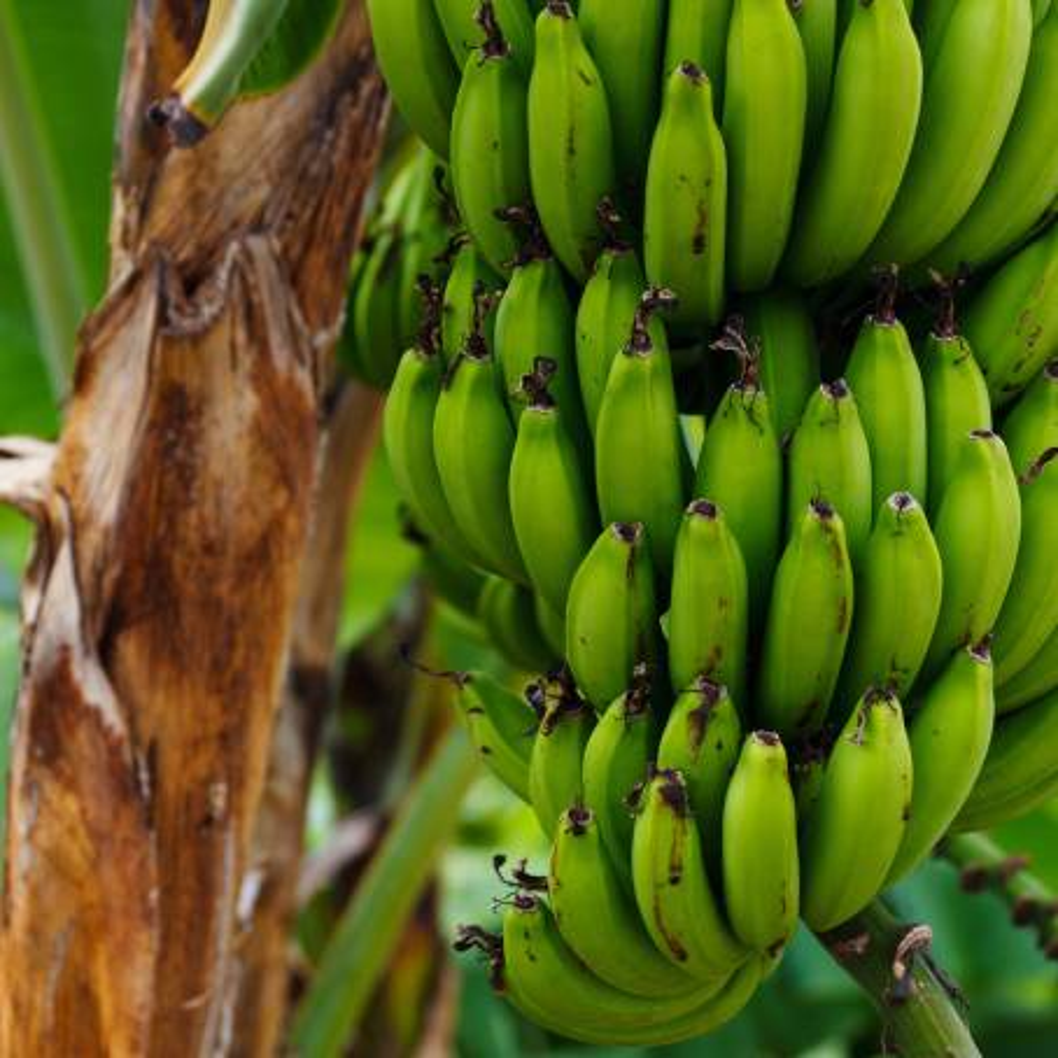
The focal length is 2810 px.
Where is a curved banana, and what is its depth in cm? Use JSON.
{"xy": [688, 201], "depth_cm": 123.4}
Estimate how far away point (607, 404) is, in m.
1.23
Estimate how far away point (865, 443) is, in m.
1.22
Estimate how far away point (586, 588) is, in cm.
121.8
